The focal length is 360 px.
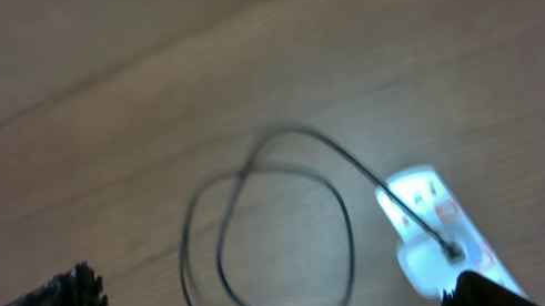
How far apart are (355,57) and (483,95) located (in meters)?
0.147

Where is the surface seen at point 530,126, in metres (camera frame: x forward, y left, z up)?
(0.363, -0.266, 0.027)

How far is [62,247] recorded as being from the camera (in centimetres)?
51.1

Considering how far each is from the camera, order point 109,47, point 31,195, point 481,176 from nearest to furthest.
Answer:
point 481,176
point 109,47
point 31,195

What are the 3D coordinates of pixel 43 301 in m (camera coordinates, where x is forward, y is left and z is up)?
(0.072, 0.046, -0.030)

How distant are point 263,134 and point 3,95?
40.0 centimetres

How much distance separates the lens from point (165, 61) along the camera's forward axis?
20.23 inches

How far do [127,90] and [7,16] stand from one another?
159 millimetres

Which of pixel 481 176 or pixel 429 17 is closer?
pixel 481 176

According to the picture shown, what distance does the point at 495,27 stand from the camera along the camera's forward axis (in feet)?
1.280

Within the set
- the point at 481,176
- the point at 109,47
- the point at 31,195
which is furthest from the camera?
the point at 31,195

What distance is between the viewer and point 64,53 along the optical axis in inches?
19.31

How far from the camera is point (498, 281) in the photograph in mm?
328

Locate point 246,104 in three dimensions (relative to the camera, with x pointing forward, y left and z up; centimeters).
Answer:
(46.4, 3.2, 6.2)

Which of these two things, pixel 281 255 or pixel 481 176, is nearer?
pixel 481 176

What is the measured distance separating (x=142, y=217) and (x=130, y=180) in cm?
5.6

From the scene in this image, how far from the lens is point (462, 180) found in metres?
0.373

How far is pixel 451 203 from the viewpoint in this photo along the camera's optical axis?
351 mm

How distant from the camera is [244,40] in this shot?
482 mm

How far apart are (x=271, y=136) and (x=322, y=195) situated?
9.6 cm

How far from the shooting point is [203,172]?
1.526ft

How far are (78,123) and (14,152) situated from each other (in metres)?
0.126

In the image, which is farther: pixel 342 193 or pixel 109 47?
pixel 109 47
